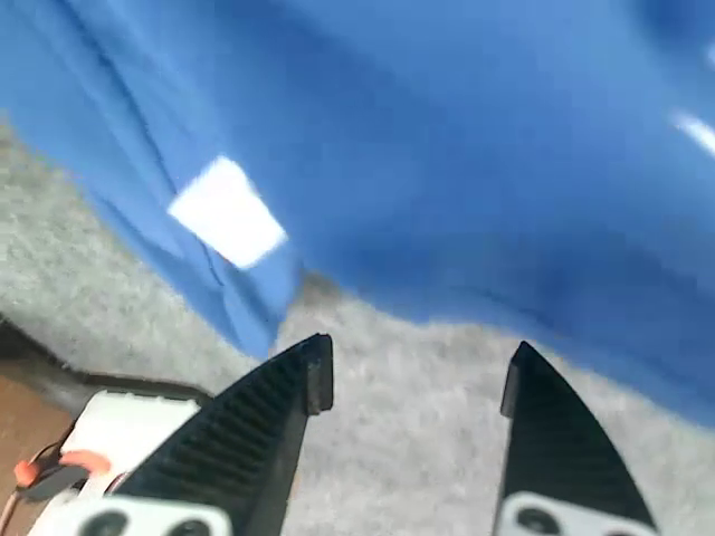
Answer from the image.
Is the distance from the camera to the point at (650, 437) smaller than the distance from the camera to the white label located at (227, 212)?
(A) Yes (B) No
B
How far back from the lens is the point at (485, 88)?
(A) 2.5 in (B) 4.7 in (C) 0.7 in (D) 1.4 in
B
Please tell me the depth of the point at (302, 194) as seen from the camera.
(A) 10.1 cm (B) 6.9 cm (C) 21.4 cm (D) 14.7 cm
D
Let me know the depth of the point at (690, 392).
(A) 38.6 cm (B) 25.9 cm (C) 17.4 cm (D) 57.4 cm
C
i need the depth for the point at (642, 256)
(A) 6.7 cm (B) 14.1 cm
B
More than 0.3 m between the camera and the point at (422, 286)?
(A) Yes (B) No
B
